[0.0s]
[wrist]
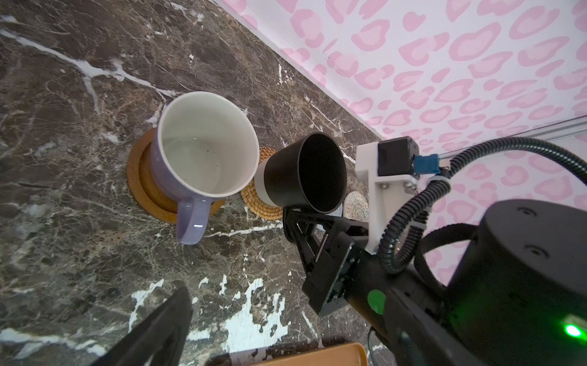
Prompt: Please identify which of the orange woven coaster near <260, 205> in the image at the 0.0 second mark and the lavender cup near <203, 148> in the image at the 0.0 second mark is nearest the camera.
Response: the lavender cup

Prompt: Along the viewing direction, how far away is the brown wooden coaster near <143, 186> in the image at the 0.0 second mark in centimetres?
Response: 20.9 centimeters

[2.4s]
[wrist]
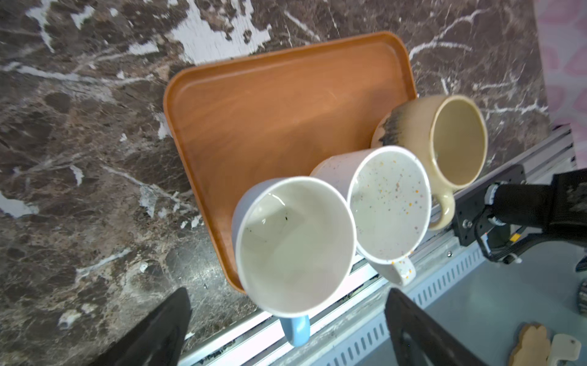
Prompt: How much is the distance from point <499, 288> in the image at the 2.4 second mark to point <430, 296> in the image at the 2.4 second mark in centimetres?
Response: 18.5 centimeters

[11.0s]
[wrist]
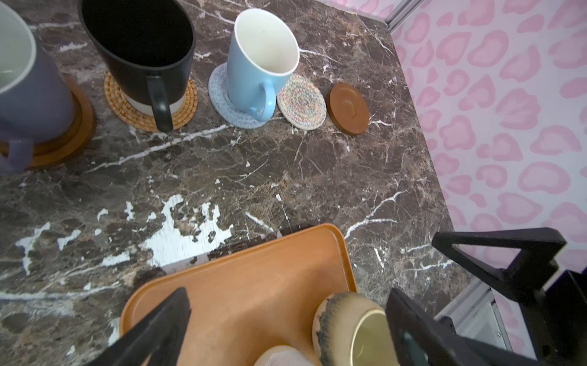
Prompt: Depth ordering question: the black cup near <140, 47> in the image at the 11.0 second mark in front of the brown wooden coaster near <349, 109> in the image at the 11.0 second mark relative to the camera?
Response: yep

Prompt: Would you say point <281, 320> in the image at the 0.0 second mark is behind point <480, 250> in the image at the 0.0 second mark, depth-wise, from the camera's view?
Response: yep

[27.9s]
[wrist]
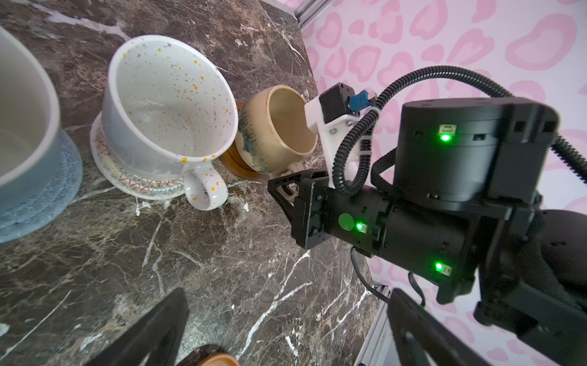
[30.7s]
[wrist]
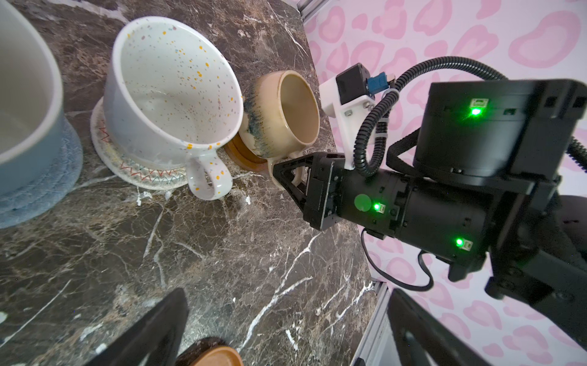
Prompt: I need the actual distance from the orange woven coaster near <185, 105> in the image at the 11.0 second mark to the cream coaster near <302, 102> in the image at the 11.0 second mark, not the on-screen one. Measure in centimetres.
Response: 19.8 centimeters

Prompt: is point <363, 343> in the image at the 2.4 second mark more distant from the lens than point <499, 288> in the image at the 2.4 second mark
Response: nope

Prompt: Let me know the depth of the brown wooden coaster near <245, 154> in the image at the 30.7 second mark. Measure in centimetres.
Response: 28.0 centimeters

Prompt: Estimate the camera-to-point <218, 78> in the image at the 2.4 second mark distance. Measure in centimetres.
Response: 20.9 centimeters

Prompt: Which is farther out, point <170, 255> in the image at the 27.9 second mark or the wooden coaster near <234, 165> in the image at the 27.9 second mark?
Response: the wooden coaster near <234, 165> in the image at the 27.9 second mark

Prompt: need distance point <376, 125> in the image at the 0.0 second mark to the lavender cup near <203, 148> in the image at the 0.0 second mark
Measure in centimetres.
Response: 53.5 centimeters

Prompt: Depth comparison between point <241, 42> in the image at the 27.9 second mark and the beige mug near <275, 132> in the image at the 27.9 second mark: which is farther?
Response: point <241, 42> in the image at the 27.9 second mark

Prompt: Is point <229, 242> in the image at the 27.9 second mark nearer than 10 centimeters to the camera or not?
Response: nope

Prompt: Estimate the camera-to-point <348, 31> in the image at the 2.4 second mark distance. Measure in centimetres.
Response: 26.2 centimeters

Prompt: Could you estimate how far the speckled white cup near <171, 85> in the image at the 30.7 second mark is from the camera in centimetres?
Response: 21.1 centimeters

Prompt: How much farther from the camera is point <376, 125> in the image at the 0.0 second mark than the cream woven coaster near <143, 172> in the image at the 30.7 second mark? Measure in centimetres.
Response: 41.6 centimeters

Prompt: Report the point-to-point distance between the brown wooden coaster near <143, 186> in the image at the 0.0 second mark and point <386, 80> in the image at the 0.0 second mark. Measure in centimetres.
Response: 51.3 centimeters

